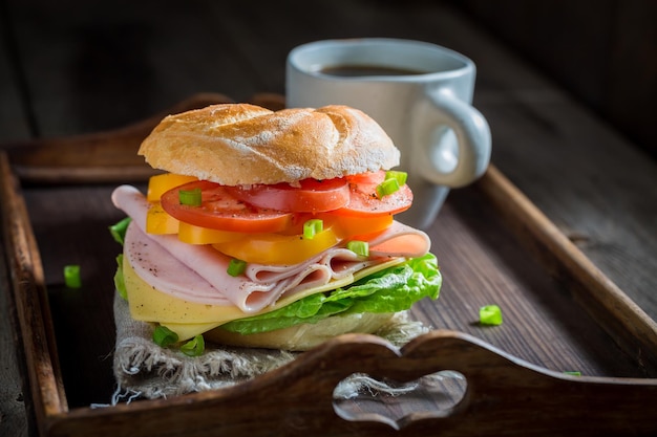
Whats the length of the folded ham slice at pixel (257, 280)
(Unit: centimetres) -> about 11.4 centimetres
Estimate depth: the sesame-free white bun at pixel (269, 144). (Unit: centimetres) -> about 53.9 centimetres
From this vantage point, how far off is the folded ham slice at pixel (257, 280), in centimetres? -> about 53.7 centimetres
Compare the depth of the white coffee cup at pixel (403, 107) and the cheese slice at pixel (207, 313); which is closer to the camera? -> the cheese slice
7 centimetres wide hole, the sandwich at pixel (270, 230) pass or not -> no
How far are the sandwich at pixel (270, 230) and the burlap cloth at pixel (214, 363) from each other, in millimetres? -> about 54 millimetres
